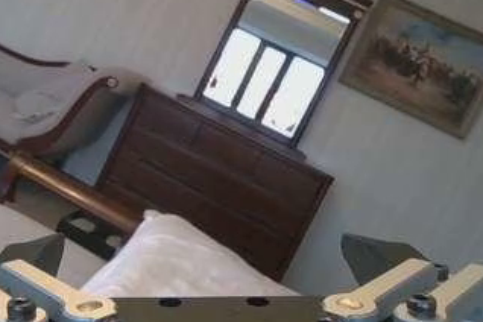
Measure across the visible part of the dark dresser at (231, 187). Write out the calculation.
Real size ~ 113.1 cm
Opposite edges: (121, 133), (308, 225)
Apparent size = sqrt((308 - 121)**2 + (225 - 133)**2) = 208 px
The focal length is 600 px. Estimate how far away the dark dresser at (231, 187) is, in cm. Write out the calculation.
Depth = focal length * real size / apparent size = 600 * 113.1 / 208 = 326.2 cm
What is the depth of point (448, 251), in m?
3.503
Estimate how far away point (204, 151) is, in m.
3.290
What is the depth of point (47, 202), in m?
3.492
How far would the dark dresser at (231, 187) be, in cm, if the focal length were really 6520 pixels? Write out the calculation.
Depth = focal length * real size / apparent size = 6520 * 113.1 / 208 = 3545.2 cm
